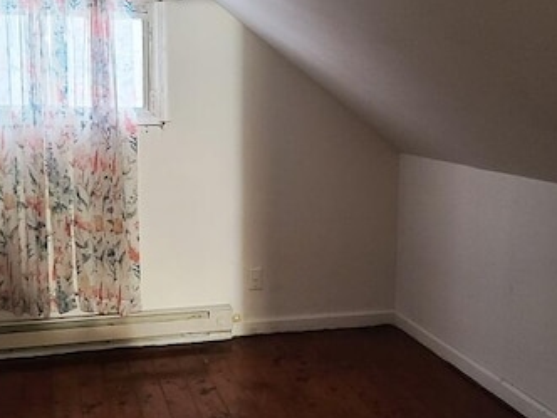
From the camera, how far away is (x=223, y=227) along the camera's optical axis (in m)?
3.47

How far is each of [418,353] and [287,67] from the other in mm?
1556

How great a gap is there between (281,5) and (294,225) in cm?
130

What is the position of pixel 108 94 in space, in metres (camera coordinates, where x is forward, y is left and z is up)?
(3.08, 0.77, 0.51)

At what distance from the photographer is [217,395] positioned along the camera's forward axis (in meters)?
2.85

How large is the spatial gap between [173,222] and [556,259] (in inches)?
69.7

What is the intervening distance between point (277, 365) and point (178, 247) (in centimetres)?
76

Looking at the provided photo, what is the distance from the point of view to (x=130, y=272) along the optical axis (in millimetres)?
3255

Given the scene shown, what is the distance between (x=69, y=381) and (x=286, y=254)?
1.24 metres

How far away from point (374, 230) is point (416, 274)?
33cm

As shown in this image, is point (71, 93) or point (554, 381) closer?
point (554, 381)

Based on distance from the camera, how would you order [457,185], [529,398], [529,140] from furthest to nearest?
[457,185]
[529,398]
[529,140]

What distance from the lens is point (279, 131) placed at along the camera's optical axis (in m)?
3.50

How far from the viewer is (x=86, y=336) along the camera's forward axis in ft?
10.7

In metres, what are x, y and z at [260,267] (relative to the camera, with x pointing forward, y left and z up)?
(3.56, 0.09, -0.31)

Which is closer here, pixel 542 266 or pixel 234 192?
pixel 542 266

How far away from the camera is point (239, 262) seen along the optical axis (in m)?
3.52

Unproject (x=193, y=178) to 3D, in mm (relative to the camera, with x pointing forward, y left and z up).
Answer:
(3396, 420, 149)

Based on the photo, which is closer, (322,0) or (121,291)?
(322,0)

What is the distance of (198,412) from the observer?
270 centimetres

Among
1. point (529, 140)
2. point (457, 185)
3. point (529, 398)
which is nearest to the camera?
point (529, 140)

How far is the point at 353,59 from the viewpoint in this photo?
2.64 metres

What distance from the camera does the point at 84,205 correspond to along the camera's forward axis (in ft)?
10.3
